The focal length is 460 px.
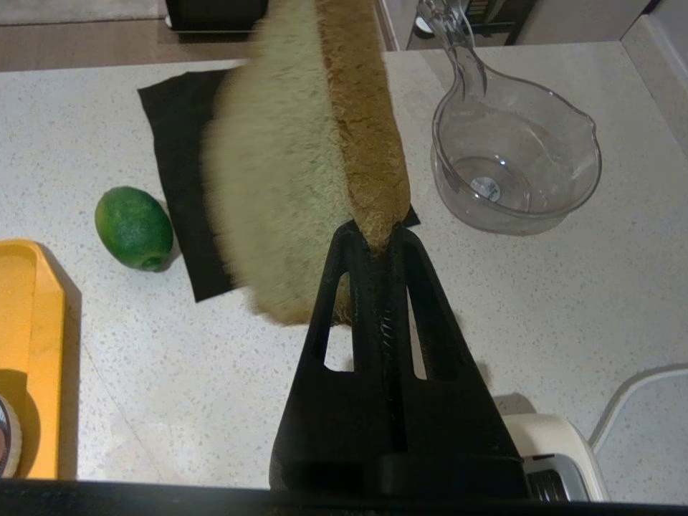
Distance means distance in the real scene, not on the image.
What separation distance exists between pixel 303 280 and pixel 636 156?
62.0 cm

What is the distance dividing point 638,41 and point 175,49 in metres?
1.507

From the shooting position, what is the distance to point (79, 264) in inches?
17.94

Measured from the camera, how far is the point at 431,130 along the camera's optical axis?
578 mm

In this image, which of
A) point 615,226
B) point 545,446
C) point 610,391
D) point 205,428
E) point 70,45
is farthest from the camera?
point 70,45

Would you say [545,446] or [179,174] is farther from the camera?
[179,174]

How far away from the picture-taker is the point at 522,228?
534mm

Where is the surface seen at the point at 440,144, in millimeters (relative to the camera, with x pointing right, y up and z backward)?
(92, 110, -447)

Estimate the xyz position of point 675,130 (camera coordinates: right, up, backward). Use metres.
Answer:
(0.449, 0.174, -0.632)

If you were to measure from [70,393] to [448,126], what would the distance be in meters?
0.452

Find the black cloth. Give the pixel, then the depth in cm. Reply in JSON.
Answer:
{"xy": [177, 158], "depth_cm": 52.0}

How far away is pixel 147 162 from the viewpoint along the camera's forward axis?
516 millimetres

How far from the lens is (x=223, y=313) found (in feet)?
1.481

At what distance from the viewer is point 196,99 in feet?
1.838

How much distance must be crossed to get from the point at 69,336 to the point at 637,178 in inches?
26.87

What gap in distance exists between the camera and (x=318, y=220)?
14.6 centimetres

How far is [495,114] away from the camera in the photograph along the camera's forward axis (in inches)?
20.63
